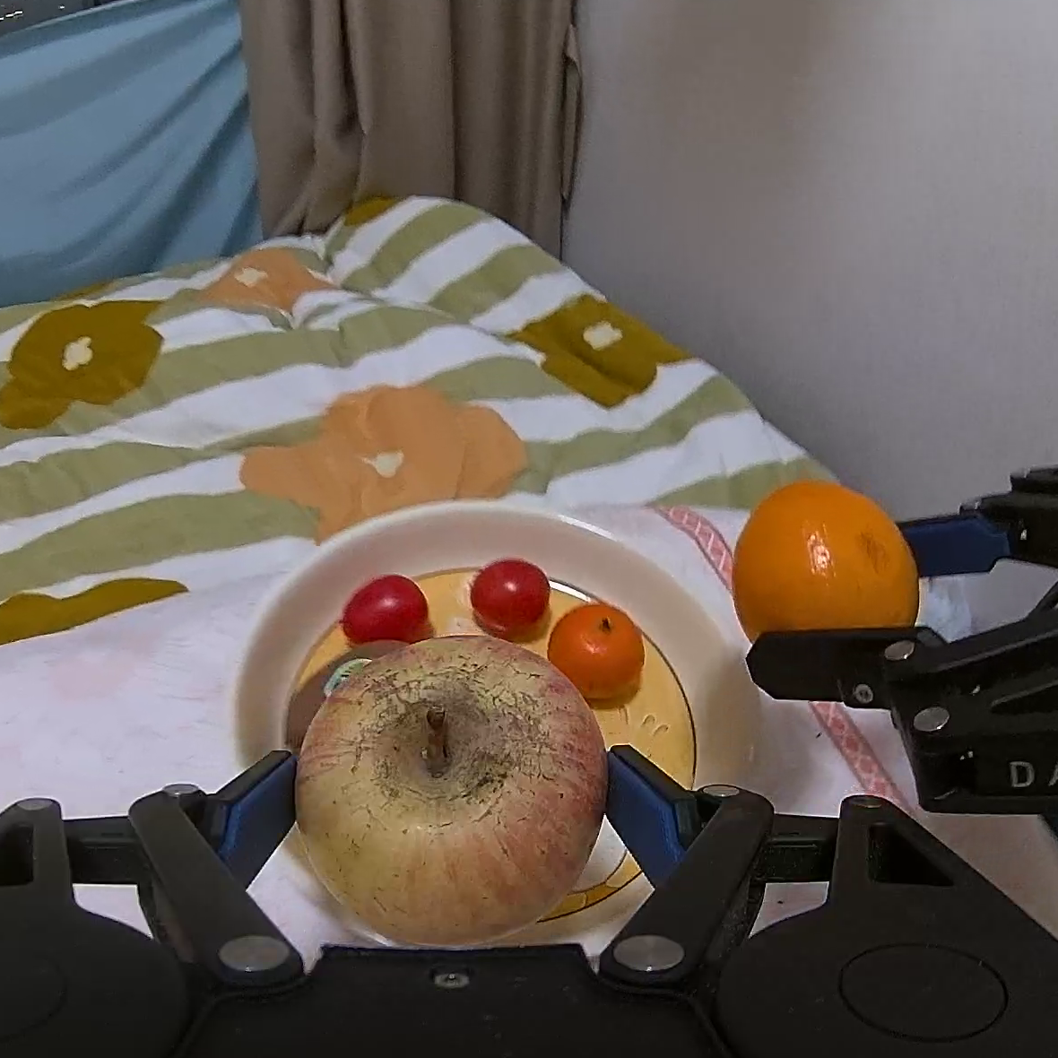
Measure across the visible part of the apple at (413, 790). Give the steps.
Actual size ≈ 6.3 cm
Edges: (296, 790), (606, 790)
Size in pixels = 606 − 296 = 310 px
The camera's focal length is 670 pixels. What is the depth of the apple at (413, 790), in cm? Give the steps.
Depth = focal length × actual size ÷ size in pixels = 670 × 6.3 ÷ 310 = 13.6 cm
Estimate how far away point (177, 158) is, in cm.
102.8
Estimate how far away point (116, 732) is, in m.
0.250
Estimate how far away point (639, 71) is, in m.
0.858
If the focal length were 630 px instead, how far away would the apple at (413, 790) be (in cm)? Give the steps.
Depth = focal length × actual size ÷ size in pixels = 630 × 6.3 ÷ 310 = 12.8 cm
